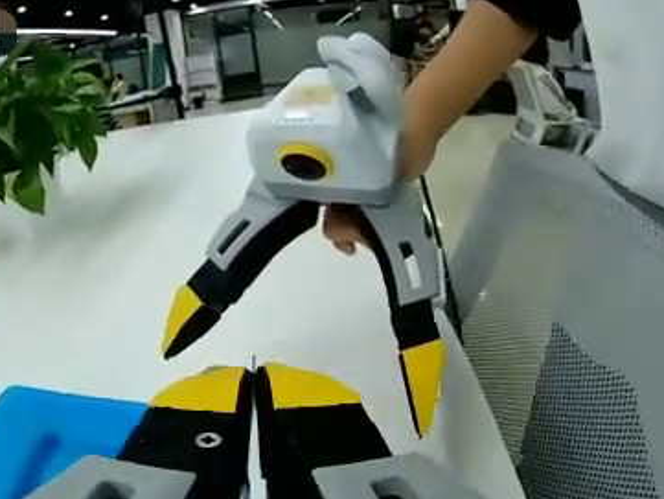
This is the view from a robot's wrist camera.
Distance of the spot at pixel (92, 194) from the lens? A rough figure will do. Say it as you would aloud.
Seventy-two centimetres.
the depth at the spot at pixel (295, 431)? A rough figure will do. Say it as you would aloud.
Eight centimetres.
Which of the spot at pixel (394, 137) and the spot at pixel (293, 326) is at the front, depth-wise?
The spot at pixel (394, 137).
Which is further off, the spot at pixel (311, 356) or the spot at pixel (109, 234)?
The spot at pixel (109, 234).
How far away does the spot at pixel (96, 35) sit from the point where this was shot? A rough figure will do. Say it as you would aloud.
Three hundred ninety-seven centimetres.
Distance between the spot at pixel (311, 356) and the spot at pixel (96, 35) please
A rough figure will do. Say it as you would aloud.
Five hundred sixty-four centimetres.
